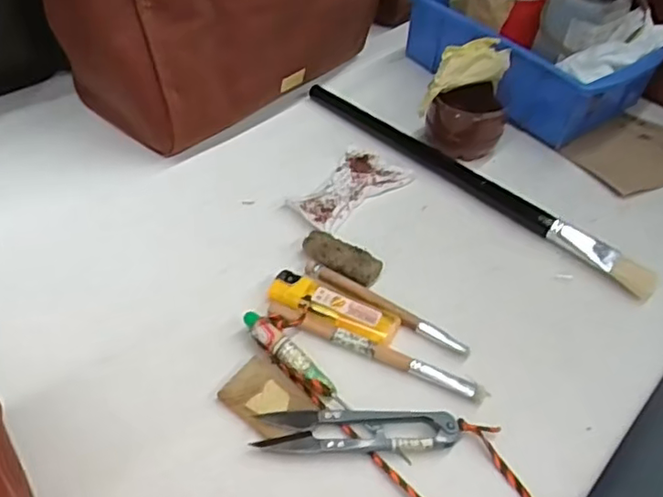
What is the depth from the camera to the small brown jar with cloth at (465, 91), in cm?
48.2
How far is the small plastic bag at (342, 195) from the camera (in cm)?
44.7
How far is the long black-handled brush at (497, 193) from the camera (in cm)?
46.2
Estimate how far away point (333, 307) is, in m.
0.361
